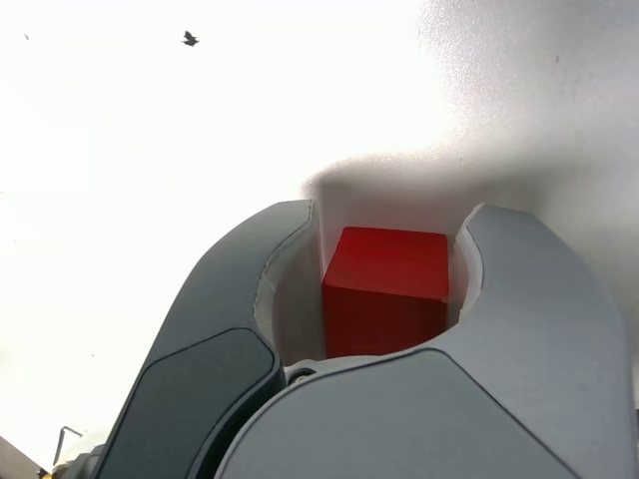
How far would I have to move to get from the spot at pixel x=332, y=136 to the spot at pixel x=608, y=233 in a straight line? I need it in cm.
10.1 centimeters.

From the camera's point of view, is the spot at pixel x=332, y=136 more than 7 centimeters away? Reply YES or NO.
YES.

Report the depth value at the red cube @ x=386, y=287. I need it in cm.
11.9 centimeters.

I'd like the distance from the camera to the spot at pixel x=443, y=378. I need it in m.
0.059 meters.

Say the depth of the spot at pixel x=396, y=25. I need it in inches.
4.5 inches.

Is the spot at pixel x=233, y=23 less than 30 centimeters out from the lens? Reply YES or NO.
YES.

